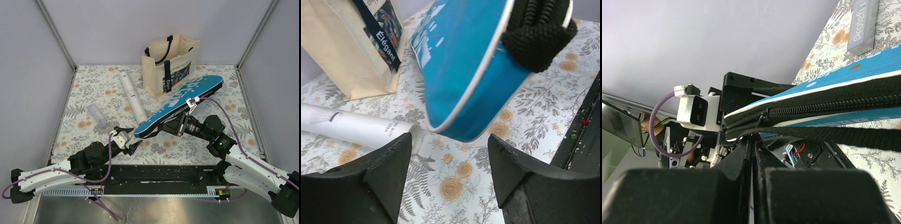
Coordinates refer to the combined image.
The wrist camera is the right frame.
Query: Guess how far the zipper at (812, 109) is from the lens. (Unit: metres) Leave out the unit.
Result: 0.102
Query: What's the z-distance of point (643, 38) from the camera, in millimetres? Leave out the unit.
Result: 640
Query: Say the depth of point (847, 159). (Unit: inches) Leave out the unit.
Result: 15.5
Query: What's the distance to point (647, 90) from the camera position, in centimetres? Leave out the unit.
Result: 73.5
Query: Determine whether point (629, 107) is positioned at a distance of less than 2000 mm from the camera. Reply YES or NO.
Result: YES
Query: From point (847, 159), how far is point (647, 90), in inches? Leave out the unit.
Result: 29.3
